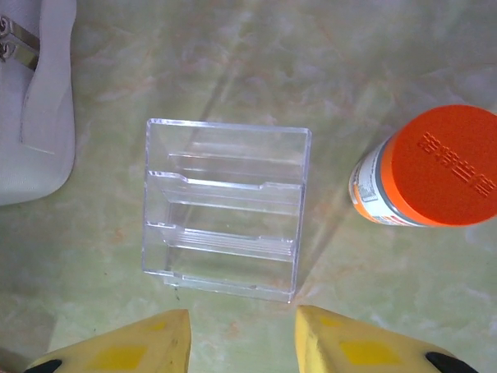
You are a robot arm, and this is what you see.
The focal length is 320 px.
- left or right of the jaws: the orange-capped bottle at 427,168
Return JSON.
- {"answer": "right"}
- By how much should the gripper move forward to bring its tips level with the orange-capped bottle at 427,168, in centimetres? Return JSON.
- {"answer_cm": 5.7}
